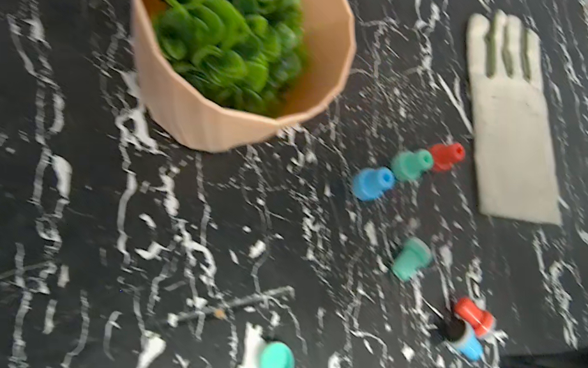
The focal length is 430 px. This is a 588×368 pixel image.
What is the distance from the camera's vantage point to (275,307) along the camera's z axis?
0.344 meters

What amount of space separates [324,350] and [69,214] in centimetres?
21.1

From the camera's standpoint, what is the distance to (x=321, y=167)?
1.261 feet

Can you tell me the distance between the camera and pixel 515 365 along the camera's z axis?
24.0 centimetres

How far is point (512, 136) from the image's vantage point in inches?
19.31

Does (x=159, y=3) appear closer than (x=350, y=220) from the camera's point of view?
Yes

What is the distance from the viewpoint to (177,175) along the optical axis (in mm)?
330

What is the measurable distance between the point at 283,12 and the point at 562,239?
0.444 metres

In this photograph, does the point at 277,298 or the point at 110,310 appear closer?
the point at 110,310

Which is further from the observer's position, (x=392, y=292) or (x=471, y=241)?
(x=471, y=241)

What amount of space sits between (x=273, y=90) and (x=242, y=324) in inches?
6.59

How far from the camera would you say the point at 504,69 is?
50.5cm

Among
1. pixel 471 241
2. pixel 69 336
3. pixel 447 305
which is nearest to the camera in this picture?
pixel 69 336

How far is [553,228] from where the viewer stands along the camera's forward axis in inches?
19.81

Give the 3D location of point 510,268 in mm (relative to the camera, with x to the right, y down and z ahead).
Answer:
(236, 85, 459)

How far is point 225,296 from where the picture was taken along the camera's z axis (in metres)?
0.330

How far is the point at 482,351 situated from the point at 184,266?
0.980 ft

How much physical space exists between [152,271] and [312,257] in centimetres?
12.6

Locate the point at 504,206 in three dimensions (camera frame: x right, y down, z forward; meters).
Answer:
(0.235, 0.022, 0.466)

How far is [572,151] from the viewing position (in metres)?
0.549

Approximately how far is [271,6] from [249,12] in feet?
0.065

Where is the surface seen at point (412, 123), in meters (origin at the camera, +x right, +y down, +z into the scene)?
(0.124, -0.060, 0.439)

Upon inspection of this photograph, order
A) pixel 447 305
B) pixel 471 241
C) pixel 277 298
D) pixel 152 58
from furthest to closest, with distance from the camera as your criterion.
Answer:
pixel 471 241 → pixel 447 305 → pixel 277 298 → pixel 152 58
